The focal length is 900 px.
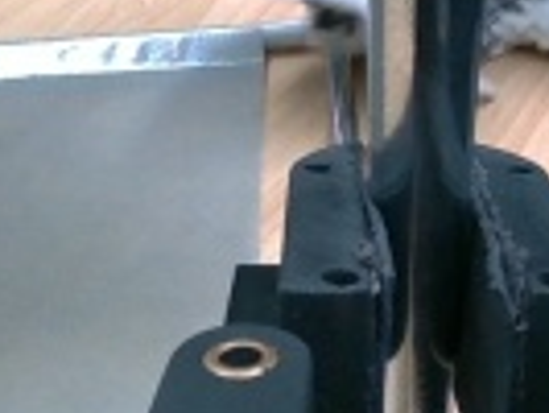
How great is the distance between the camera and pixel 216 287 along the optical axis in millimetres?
260

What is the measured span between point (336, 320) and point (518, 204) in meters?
0.026

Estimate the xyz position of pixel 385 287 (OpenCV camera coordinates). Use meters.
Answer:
(0.010, 0.007, 0.083)

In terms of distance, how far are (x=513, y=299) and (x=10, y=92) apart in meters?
0.310

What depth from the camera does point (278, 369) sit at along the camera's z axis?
0.071 m

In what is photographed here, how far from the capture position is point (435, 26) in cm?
8.0

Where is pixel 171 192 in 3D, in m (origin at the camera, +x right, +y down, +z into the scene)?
(-0.033, -0.005, 0.297)

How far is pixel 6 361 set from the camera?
244 millimetres

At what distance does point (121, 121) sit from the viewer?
33.4 cm

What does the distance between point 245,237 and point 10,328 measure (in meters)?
0.072

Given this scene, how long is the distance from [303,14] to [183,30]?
0.053m

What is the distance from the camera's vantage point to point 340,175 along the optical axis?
10.1cm

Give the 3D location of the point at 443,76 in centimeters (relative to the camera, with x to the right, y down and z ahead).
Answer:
(1.6, -1.2, 8.2)

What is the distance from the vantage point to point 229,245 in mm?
273

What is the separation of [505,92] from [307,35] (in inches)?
3.47

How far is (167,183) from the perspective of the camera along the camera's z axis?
0.986 feet

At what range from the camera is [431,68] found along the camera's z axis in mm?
82
